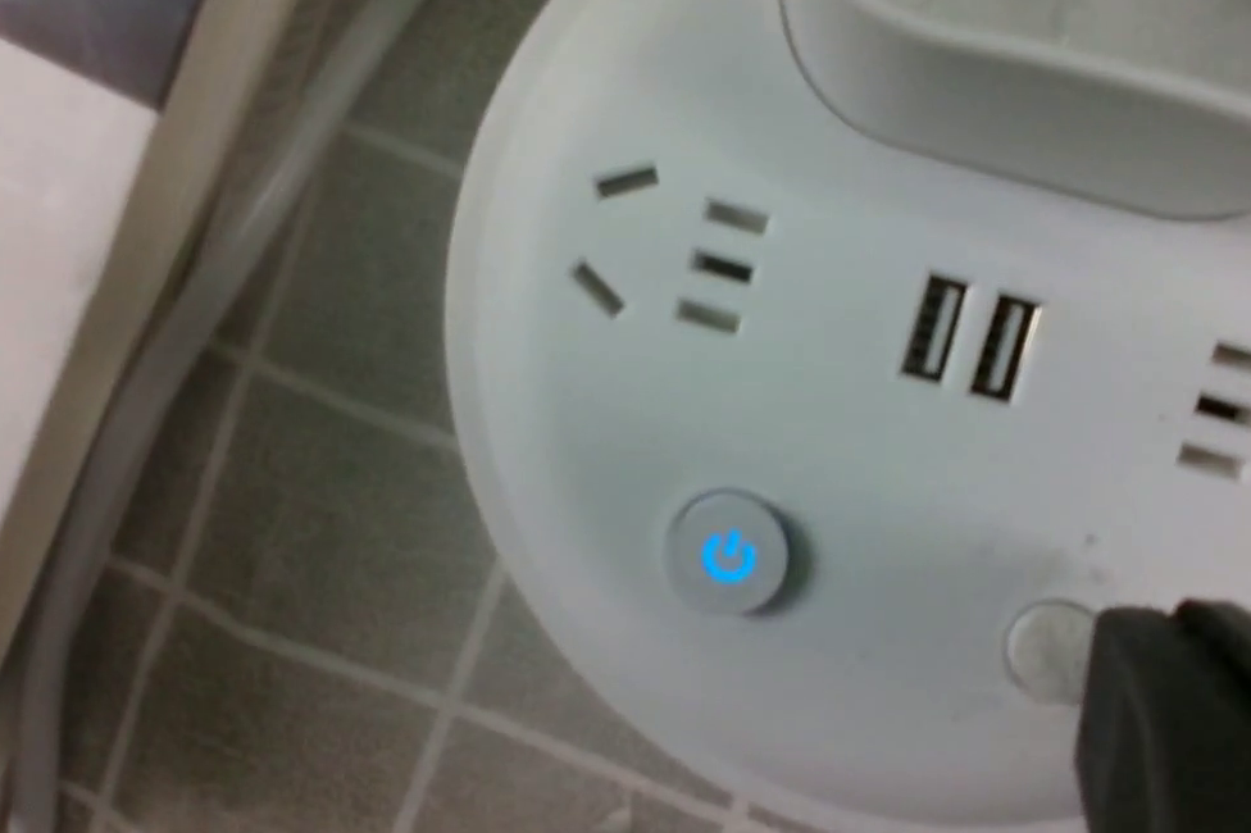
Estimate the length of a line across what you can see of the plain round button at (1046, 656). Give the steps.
Physical size ≈ 1.4 cm
Edge pixels: (1038, 703), (1056, 600)
Size in pixels = sqrt((1056 - 1038)^2 + (703 - 600)^2) = 105 px
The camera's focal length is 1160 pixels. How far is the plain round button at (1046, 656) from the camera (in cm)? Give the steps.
Depth = focal length * physical size / size in pixels = 1160 * 1.4 / 105 = 15.5 cm
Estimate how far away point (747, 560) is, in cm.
15.3
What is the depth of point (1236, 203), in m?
0.136
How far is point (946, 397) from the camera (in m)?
0.151
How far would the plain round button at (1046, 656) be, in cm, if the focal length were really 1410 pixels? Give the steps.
Depth = focal length * physical size / size in pixels = 1410 * 1.4 / 105 = 18.8 cm
